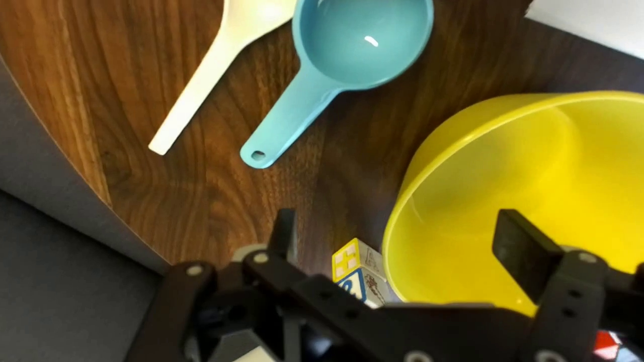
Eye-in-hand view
Say the depth of pixel (410, 314). I need it in centimetres.
Answer:
9.2
Say the depth of pixel (580, 171). I need it in centimetres.
Answer:
24.0
Say the depth of pixel (30, 64). I need it in centimetres.
Answer:
19.8
Say the depth of pixel (296, 345). I need it in centimetres.
Answer:
9.8
Say the depth of pixel (588, 271). I need it in centimetres.
Answer:
10.7
Say the depth of pixel (12, 215). I need it in centimetres.
Answer:
98.5
Looking at this photo, what's the depth of pixel (404, 50) in centimetres?
Answer:
17.7
How distant is pixel (410, 314) from pixel (580, 171) in centimetres?
Answer:
21.1
